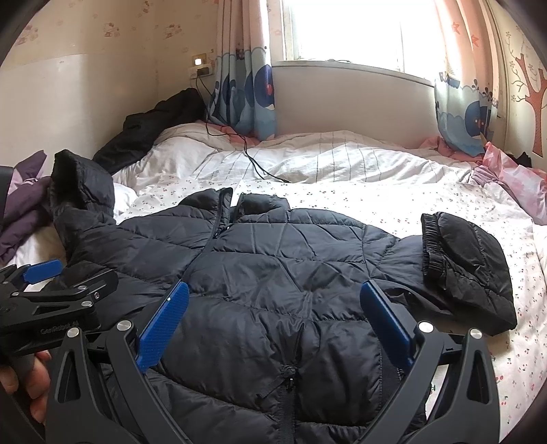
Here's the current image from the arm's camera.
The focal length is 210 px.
[INFO] estimated depth of the zipper at (291, 379): 15.1 centimeters.
[INFO] closest to lens, point (403, 67) or point (184, 393): Point (184, 393).
[INFO] the zipper at (291, 379) ↔ point (319, 51) distance: 130.3 centimeters.
[INFO] Euclidean distance point (132, 216) to point (242, 362): 49.8 centimeters.
[INFO] point (319, 51) z-depth: 85.5 centimeters.
[INFO] point (356, 357)-point (132, 216) closer to camera: Point (356, 357).
[INFO] depth at point (149, 347): 6.3 centimeters.
[INFO] point (242, 362) depth (from camera): 15.8 centimeters.
